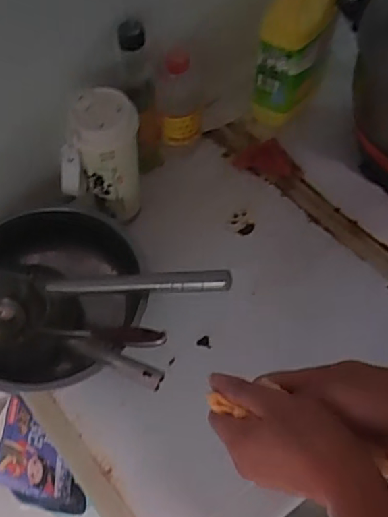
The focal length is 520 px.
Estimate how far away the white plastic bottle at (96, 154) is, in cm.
68.5
